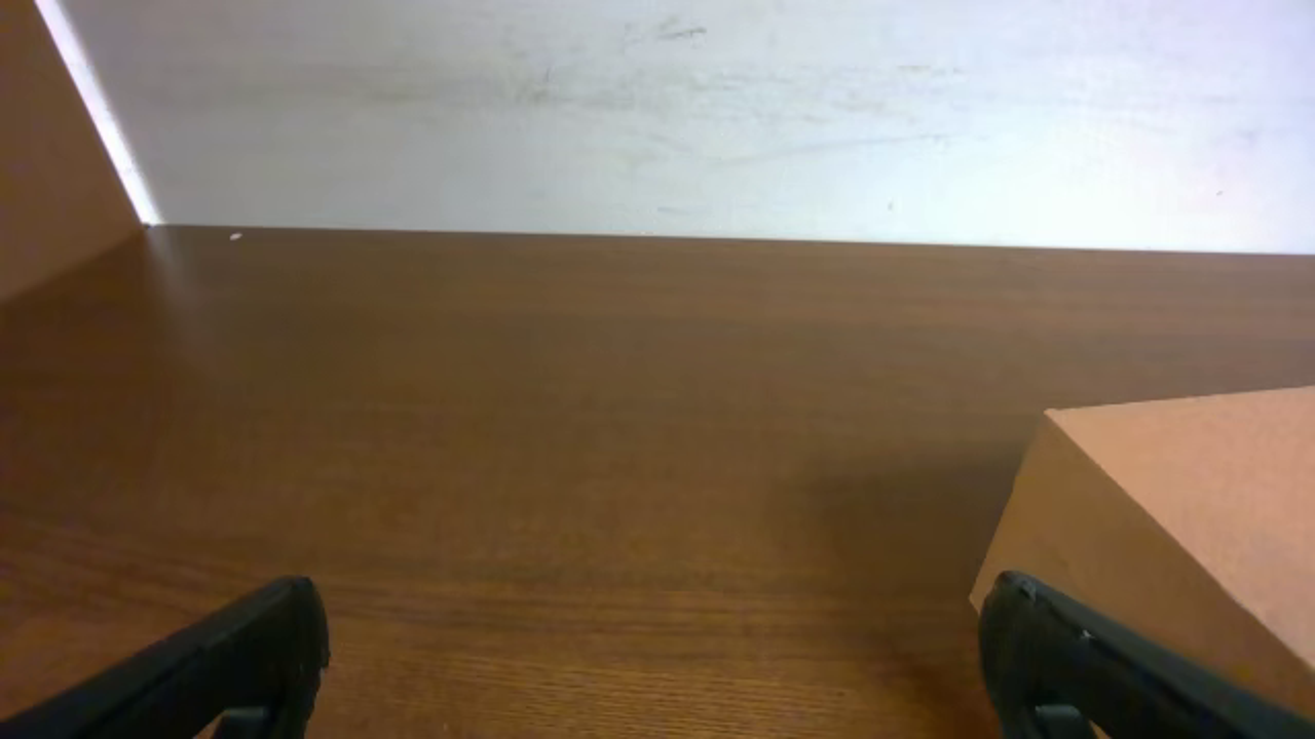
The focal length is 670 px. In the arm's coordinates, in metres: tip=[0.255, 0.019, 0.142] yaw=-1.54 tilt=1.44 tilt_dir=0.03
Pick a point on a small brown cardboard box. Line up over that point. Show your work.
Small brown cardboard box: at (1157, 520)
Where the gripper would land: below the image
Gap right in the image ~ 0.137 m
Gap up in the image ~ 0.070 m
Image right, in the arm's axes = (cos(yaw), sin(yaw)) = (cos(-1.54), sin(-1.54)) = (0.031, -1.000)
Image up, in the arm's axes = (-sin(yaw), cos(yaw)) = (1.000, 0.031)
Move = gap right * image right + gap up * image up = 0.137 * (0.031, -1.000) + 0.070 * (1.000, 0.031) = (0.074, -0.135) m
New position = tip + move = (0.255, 0.019) + (0.074, -0.135) = (0.329, -0.116) m
Length of the move = sqrt(0.074**2 + (-0.135)**2) = 0.154 m
Lined up before moving (within 0.02 m)? 0.154 >= 0.02, so no
